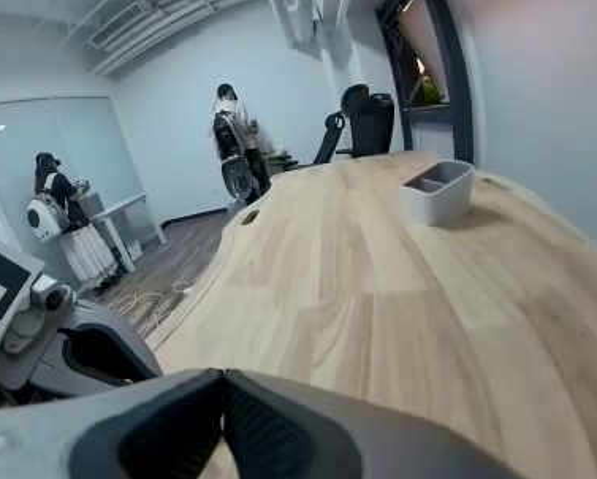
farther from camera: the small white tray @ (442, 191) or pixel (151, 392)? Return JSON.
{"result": "small white tray @ (442, 191)"}

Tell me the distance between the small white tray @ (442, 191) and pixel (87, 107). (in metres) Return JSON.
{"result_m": 3.794}

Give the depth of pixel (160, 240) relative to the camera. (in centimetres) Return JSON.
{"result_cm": 285.8}

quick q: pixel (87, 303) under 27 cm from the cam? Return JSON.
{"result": true}

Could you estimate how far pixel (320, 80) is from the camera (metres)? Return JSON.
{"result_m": 2.726}

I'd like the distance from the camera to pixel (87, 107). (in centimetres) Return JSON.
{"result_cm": 211.1}

